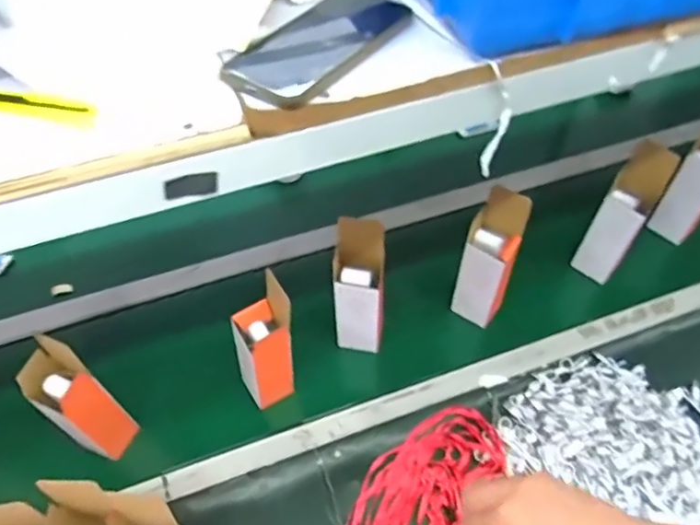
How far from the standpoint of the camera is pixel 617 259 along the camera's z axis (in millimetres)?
953

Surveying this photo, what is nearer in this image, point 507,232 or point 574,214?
point 507,232

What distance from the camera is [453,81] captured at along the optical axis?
45.3 cm

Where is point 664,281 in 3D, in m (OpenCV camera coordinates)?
(0.658, 0.040, 1.197)

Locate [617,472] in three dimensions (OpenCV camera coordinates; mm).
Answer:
(351, 275, 739)

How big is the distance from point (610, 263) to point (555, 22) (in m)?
0.636

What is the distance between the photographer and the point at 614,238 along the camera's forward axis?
93.2 cm

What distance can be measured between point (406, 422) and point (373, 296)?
0.673 ft

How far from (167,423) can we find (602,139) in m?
1.323

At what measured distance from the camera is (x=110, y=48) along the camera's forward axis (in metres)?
0.460

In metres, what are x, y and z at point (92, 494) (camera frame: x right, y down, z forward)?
(-0.262, 0.237, 0.583)

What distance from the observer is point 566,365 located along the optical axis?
0.881m

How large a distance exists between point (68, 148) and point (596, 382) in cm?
76.4

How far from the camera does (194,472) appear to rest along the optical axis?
820 mm

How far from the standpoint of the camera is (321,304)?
928 millimetres

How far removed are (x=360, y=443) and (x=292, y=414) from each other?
130 mm

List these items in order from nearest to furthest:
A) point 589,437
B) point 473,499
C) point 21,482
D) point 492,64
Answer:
point 473,499 → point 492,64 → point 589,437 → point 21,482

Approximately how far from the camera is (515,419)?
831 millimetres

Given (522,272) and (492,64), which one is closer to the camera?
(492,64)

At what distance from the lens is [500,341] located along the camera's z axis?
104.9 centimetres

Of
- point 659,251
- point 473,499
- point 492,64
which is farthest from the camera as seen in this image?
point 659,251

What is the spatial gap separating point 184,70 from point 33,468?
75.4 centimetres

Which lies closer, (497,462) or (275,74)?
(275,74)
